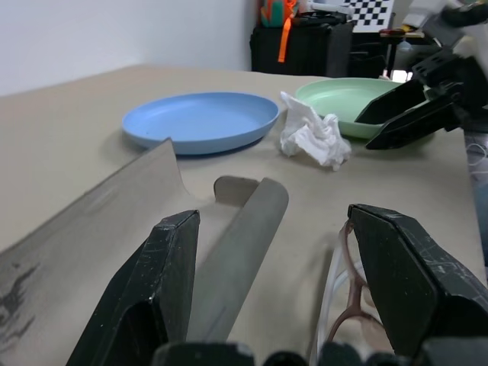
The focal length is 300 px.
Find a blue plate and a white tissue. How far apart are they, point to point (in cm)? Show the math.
Blue plate: at (160, 121), depth ~ 39.8 cm
White tissue: at (307, 133), depth ~ 28.6 cm
Offset in the image plane ~ 17.5 cm
Depth offset = 39.8 - 28.6 = 11.2 cm
Total distance = sqrt(offset in the image plane**2 + depth offset**2) = sqrt(17.5**2 + 11.2**2) = 20.8 cm
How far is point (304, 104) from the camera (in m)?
0.29
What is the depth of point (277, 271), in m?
0.18
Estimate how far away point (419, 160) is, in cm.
28.7
